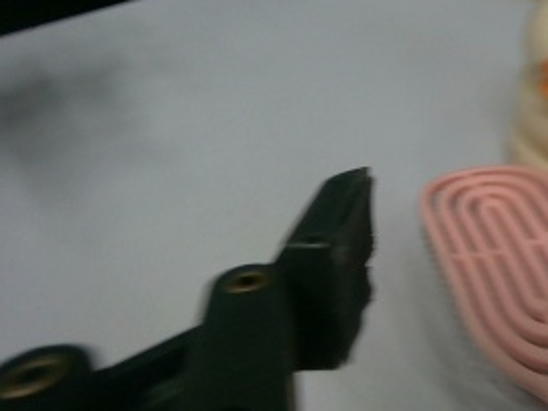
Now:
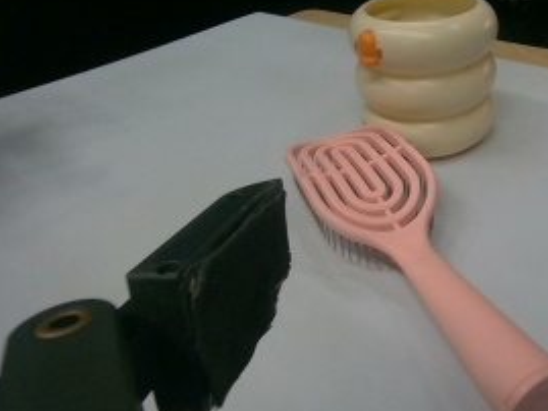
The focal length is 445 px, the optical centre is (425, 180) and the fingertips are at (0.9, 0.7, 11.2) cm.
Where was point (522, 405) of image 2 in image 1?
out of view
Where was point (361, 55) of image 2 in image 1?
[545, 84]
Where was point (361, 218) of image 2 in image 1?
[522, 345]
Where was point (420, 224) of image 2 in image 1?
out of view
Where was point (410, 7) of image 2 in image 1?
out of view
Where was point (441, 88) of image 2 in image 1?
out of view
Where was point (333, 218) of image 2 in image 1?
[483, 335]
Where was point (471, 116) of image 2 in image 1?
out of view
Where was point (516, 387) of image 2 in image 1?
out of view
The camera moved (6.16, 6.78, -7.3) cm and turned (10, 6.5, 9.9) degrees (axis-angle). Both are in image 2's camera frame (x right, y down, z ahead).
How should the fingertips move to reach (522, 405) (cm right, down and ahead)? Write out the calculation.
In image 1: out of view, so can't triangulate
Estimated depth ≈ 15.3 cm
Right of the camera ≈ 3.4 cm
Down from the camera ≈ 7.9 cm
Offset = (right, down, depth) − fingertips = (3.4, 7.9, 15.3) − (0.9, 0.7, 11.2) = (2.5, 7.2, 4.1) cm
Would closing now pinch that exact spot? no
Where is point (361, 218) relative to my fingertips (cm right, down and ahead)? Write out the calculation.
In image 1: (522, 345)
Lens distortion: small
With the camera's turn undone = (522, 345) rotated by (-10, -6.5, -9.9) degrees = (511, 418)
Disparity in y = 418 − 218 = 200 px
Pixels from centre = 418 − 180 = 238 px
Depth = (focal length × move down − pixels from centre × move ahead) ÷ disparity = (445 × 6.78 − 238 × (-7.3)) ÷ 200 = (3017.1 − (-1737.4)) ÷ 200 = 4754.5 ÷ 200 = 23.8 cm
Right of the camera = (x − centre x) × depth ÷ focal length = (361 − 425) × 23.8 ÷ 445 = -3.4 cm
Down from the camera = (y − centre y) × depth ÷ focal length = (218 − 180) × 23.8 ÷ 445 = 2.0 cm
Offset = (right, down, depth) − fingertips = (-3.4, 2.0, 23.8) − (0.9, 0.7, 11.2) = (-4.3, 1.3, 12.6) cm
Would closing now pinch that exact spot? no
